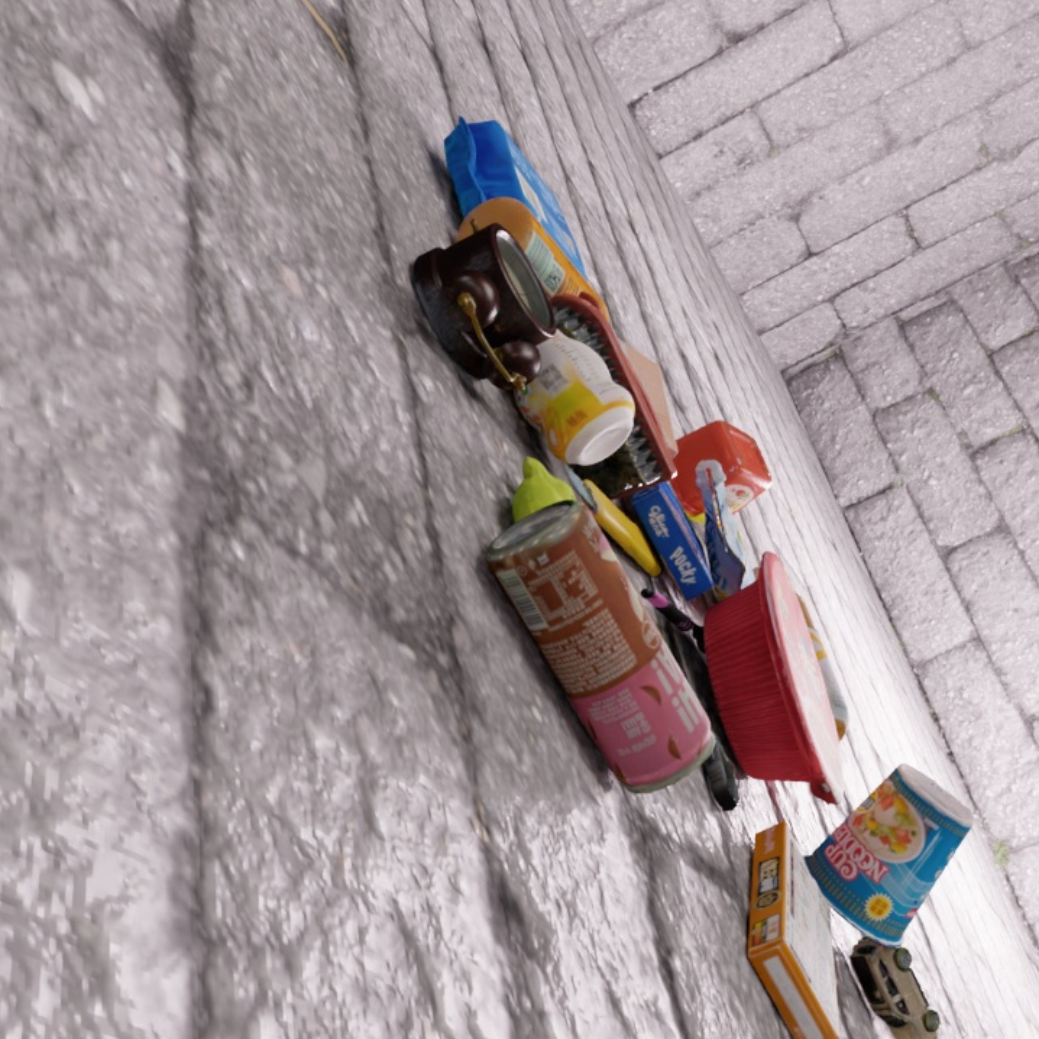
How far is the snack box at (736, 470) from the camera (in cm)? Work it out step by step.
Edge pixels: (673, 479), (772, 479)
Physical size across the line of sight ≈ 9.0 cm
Size in pixels = 772 - 673 = 99 px
Focal length ≈ 1330 px
Distance = focal length · physical size / size in pixels = 1330 · 9.0 / 99 = 120.9 cm
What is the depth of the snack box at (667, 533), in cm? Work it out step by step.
Edge pixels: (645, 487), (704, 594)
Physical size across the line of sight ≈ 9.4 cm
Size in pixels = √((704 - 645)² + (594 - 487)²) = 122 px
Distance = focal length · physical size / size in pixels = 1330 · 9.4 / 122 = 102.5 cm
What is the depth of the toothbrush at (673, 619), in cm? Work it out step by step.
Edge pixels: (641, 589), (703, 644)
Physical size across the line of sight ≈ 5.9 cm
Size in pixels = √((703 - 641)² + (644 - 589)²) = 83 px
Distance = focal length · physical size / size in pixels = 1330 · 5.9 / 83 = 94.5 cm
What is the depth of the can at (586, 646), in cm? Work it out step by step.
Edge pixels: (527, 517), (682, 779)
Physical size across the line of sight ≈ 15.4 cm
Size in pixels = √((682 - 527)² + (779 - 517)²) = 304 px
Distance = focal length · physical size / size in pixels = 1330 · 15.4 / 304 = 67.4 cm
